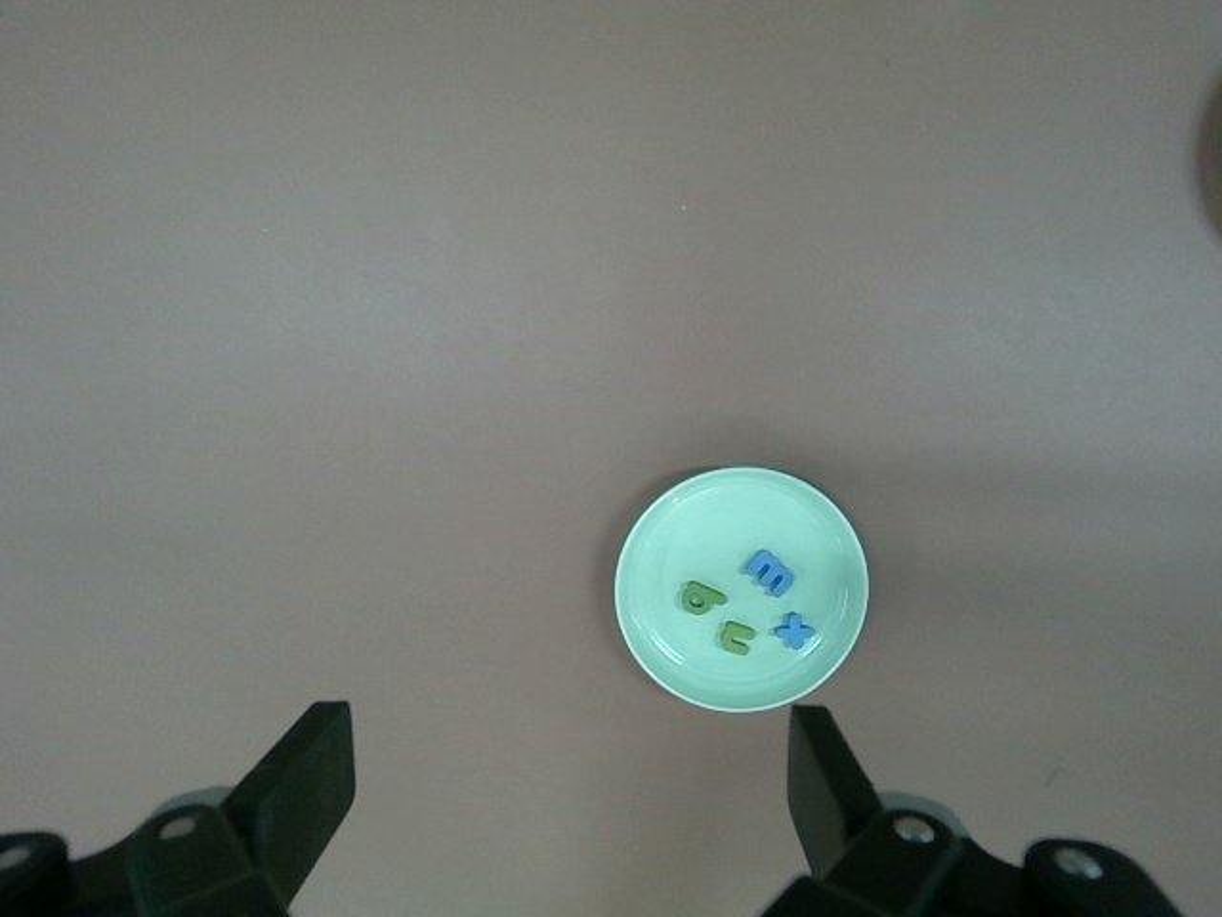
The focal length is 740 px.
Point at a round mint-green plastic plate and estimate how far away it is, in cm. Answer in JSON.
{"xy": [711, 524], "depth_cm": 60.1}
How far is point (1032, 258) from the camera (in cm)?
57.8
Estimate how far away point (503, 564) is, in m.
0.612
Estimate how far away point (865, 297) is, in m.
0.583
